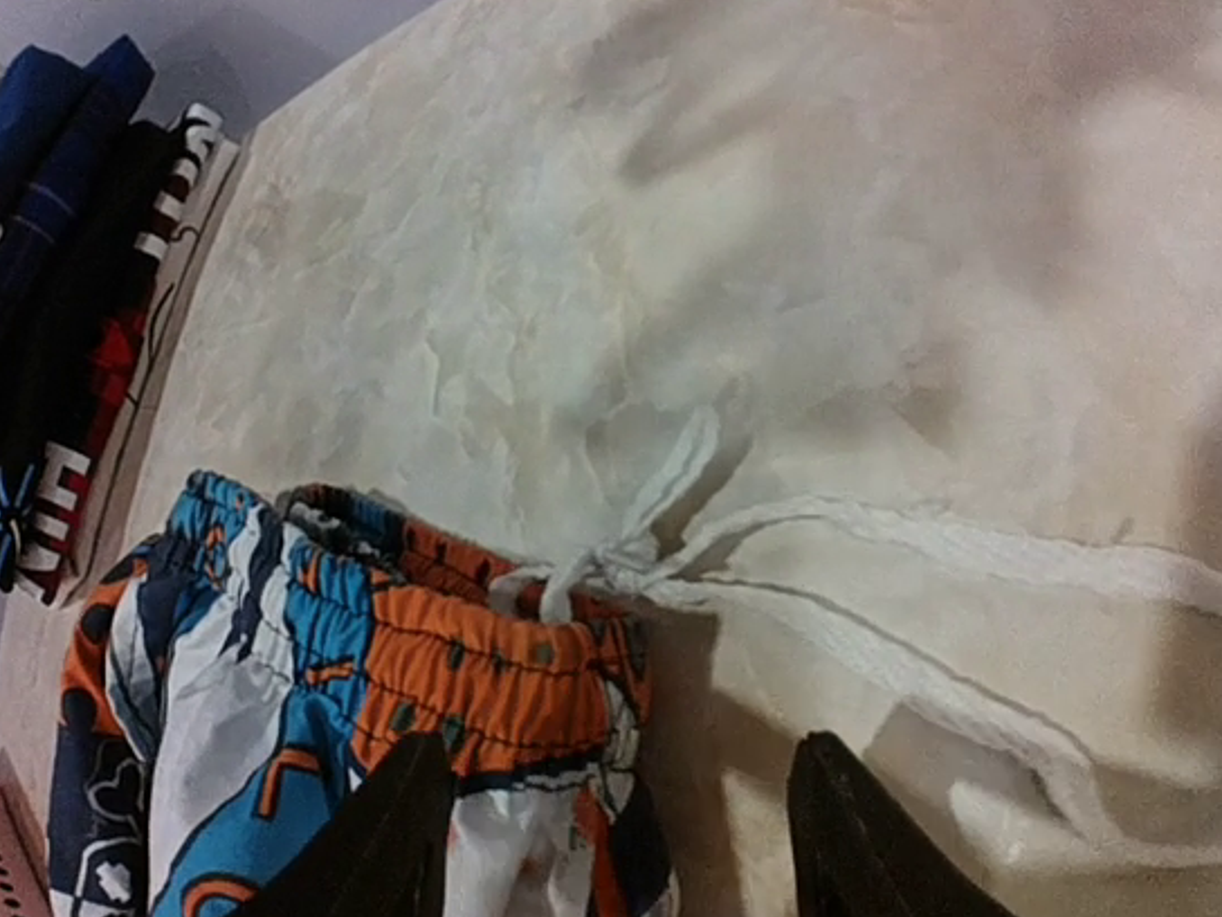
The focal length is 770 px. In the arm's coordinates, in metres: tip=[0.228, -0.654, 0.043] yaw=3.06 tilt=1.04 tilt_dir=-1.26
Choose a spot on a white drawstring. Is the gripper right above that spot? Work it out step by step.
White drawstring: at (625, 567)
Going straight down, the gripper lands at: (734, 766)
Offset right in the image: about -0.021 m
Offset up in the image: about 0.039 m
Image right, in the arm's axes = (cos(yaw), sin(yaw)) = (cos(3.06), sin(3.06)) = (-0.997, 0.082)
Image up, in the arm's axes = (-sin(yaw), cos(yaw)) = (-0.082, -0.997)
Move = offset right * image right + offset up * image up = -0.021 * (-0.997, 0.082) + 0.039 * (-0.082, -0.997) = (0.018, -0.041) m
Target = tip + move = (0.228, -0.654) + (0.018, -0.041) = (0.246, -0.695) m
Length of the move = sqrt(0.018^2 + (-0.041)^2) = 0.045 m
Lined up (within 0.02 m)? 0.045 >= 0.02, so no
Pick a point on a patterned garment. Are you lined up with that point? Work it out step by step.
Patterned garment: at (254, 659)
Going straight down, the gripper lands at: (734, 766)
Offset right in the image: about -0.074 m
Offset up in the image: about 0.015 m
Image right, in the arm's axes = (cos(yaw), sin(yaw)) = (cos(3.06), sin(3.06)) = (-0.997, 0.082)
Image up, in the arm's axes = (-sin(yaw), cos(yaw)) = (-0.082, -0.997)
Move = offset right * image right + offset up * image up = -0.074 * (-0.997, 0.082) + 0.015 * (-0.082, -0.997) = (0.073, -0.021) m
Target = tip + move = (0.228, -0.654) + (0.073, -0.021) = (0.301, -0.675) m
Length of the move = sqrt(0.073^2 + (-0.021)^2) = 0.076 m
Lined up (within 0.02 m)? 0.076 >= 0.02, so no
